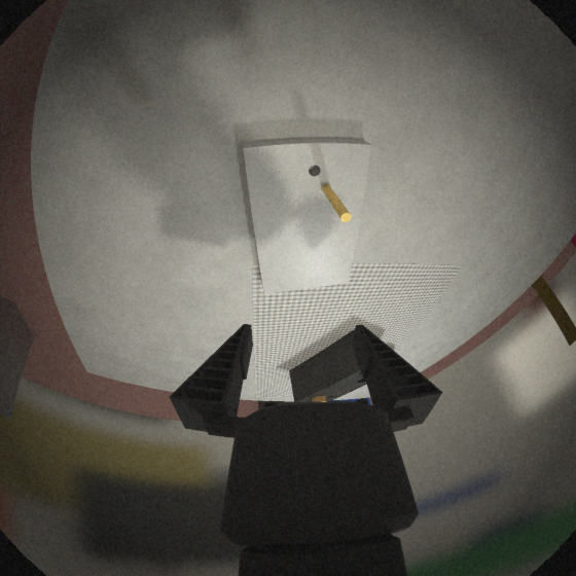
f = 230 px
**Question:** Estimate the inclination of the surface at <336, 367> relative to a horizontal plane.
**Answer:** 90 degrees

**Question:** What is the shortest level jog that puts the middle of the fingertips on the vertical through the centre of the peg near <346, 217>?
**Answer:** 2.6 in

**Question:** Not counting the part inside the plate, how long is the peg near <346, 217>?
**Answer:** 2.1 in

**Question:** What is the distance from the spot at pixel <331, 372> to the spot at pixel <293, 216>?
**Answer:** 12.9 in

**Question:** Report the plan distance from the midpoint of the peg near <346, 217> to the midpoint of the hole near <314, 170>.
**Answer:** 0.8 in

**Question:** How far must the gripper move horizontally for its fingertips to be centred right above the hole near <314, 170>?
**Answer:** 2.9 in

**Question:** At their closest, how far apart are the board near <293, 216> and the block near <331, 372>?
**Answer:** 6.3 in

